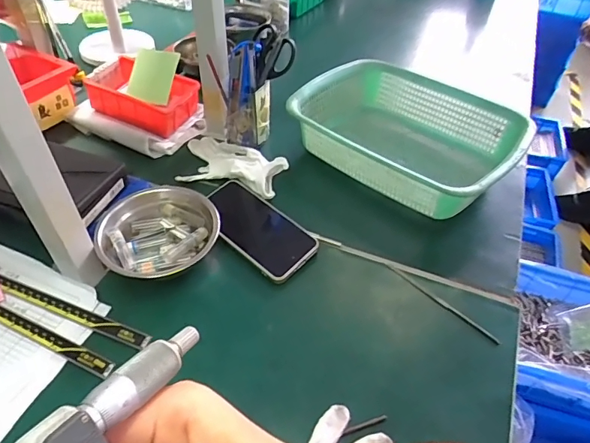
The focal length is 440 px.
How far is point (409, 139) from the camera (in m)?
0.58
